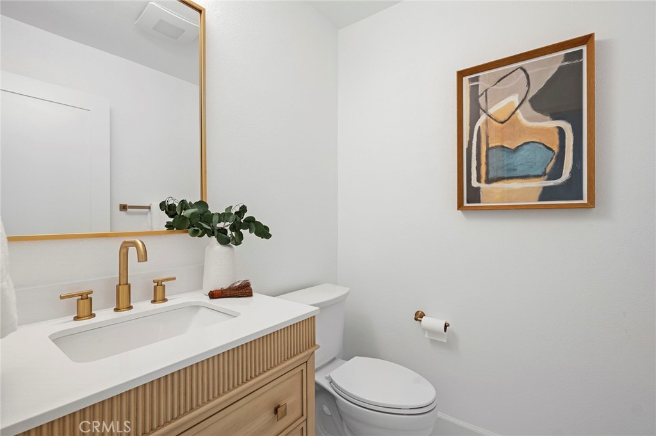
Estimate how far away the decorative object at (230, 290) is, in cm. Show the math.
Endpoints: (208, 292), (253, 290)
Real span: about 16.6 cm
Span in the image = sqrt((253 - 208)^2 + (292 - 290)^2) = 45 px
Focal length: about 290 px
Distance = focal length * real span / span in the image = 290 * 16.6 / 45 = 107.0 cm
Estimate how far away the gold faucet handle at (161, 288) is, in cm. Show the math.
Endpoints: (163, 277), (163, 302)
Real span: about 8.8 cm
Span in the image = 302 - 277 = 25 px
Distance = focal length * real span / span in the image = 290 * 8.8 / 25 = 102.1 cm
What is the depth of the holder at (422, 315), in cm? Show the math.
Endpoints: (414, 314), (447, 328)
Real span: about 19.4 cm
Span in the image = sqrt((447 - 414)^2 + (328 - 314)^2) = 36 px
Distance = focal length * real span / span in the image = 290 * 19.4 / 36 = 156.3 cm
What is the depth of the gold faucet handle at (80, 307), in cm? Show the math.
Endpoints: (59, 297), (93, 292)
Real span: about 9.8 cm
Span in the image = sqrt((93 - 59)^2 + (297 - 292)^2) = 34 px
Distance = focal length * real span / span in the image = 290 * 9.8 / 34 = 83.6 cm
